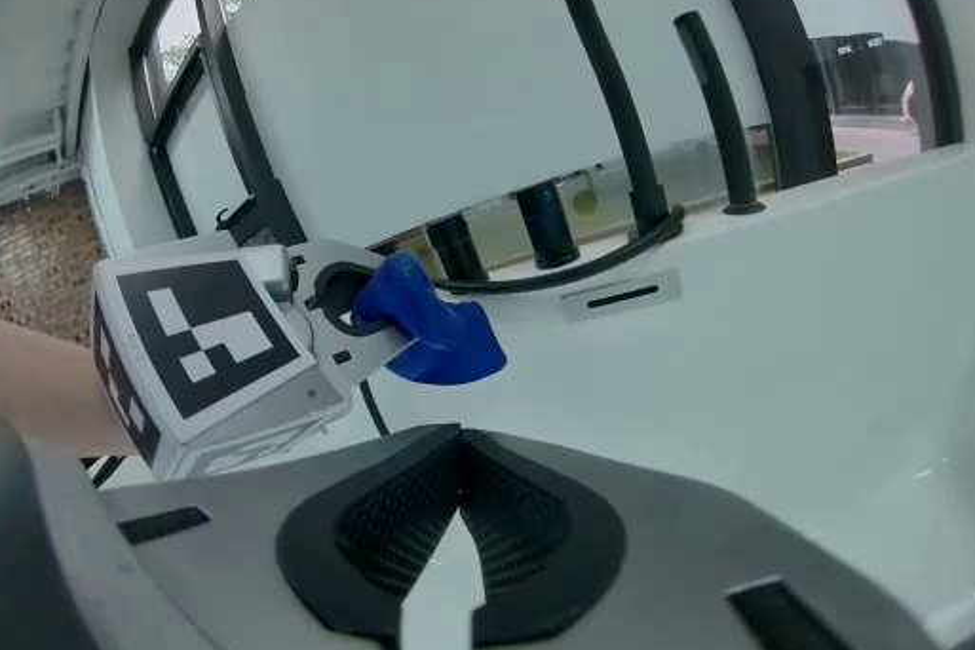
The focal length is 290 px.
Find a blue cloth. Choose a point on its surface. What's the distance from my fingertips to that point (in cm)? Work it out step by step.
Where the fingertips would meet: pixel (451, 423), depth ≈ 10.7 cm
Blue cloth: pixel (430, 327), depth ≈ 18.1 cm
Forward = object depth − fingertip depth = 18.1 − 10.7 = 7.4 cm
Right of the fingertips ≈ -1.8 cm
Down from the fingertips ≈ -2.8 cm
Distance = √(forward² + right² + down²) = √(7.4² + (-1.8)² + (-2.8)²) = 8.1 cm
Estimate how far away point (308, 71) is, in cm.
73.2
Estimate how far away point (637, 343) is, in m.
0.250
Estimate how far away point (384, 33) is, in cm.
63.4
